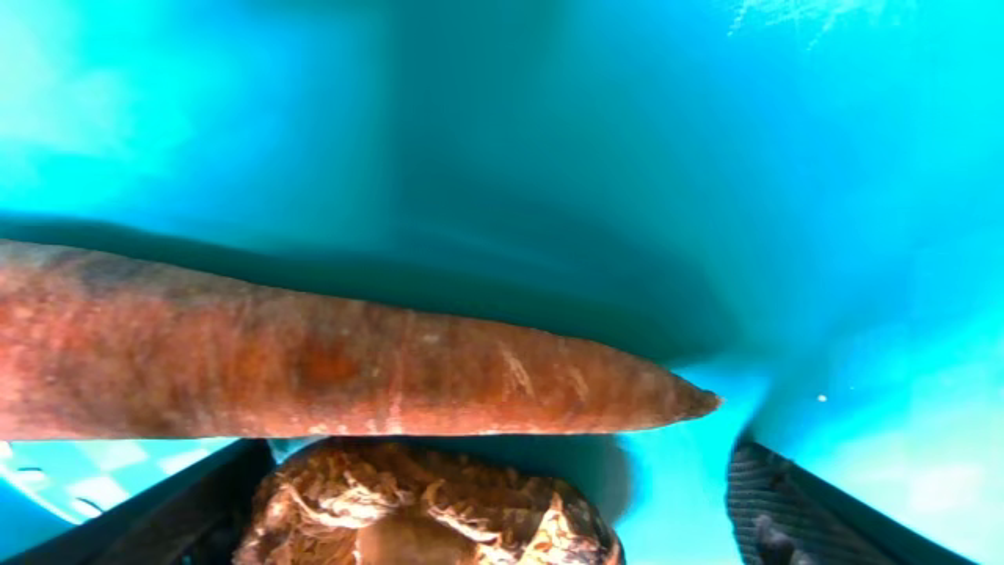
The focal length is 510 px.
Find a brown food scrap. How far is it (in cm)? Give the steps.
Location: (371, 503)
Endpoints: (254, 502), (589, 502)
Size in the image = 589 - 254 = 335 px
True size ≈ 5.3 cm
Depth = focal length × true size / size in the image = 510 × 5.3 / 335 = 8.1 cm
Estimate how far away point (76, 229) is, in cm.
7.6
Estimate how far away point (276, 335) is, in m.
0.066
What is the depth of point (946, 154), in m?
0.066
